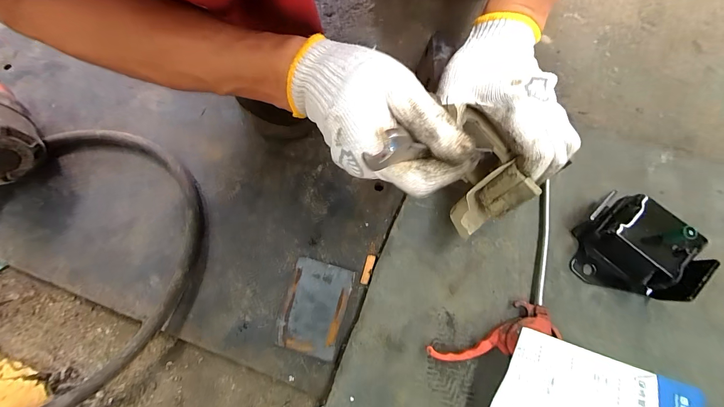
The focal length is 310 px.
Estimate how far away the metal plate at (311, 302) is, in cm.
34.5
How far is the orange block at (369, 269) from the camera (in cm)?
35.7
